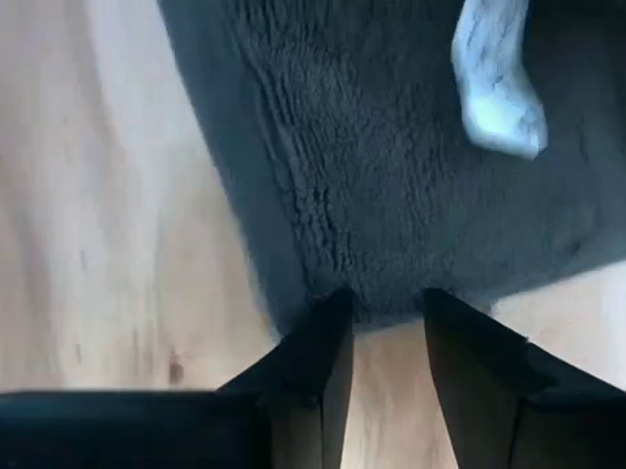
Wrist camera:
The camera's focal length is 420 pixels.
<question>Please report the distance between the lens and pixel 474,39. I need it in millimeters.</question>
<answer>Roughly 92 mm.</answer>
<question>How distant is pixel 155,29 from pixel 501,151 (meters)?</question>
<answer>Close to 0.094 m.</answer>
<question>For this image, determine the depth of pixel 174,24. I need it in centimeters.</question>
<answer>About 11.0 cm.</answer>
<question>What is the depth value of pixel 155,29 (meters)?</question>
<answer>I'd say 0.111 m.</answer>
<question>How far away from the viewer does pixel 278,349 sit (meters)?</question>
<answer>Close to 0.071 m.</answer>
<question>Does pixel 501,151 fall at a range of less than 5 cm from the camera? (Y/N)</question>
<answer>N</answer>
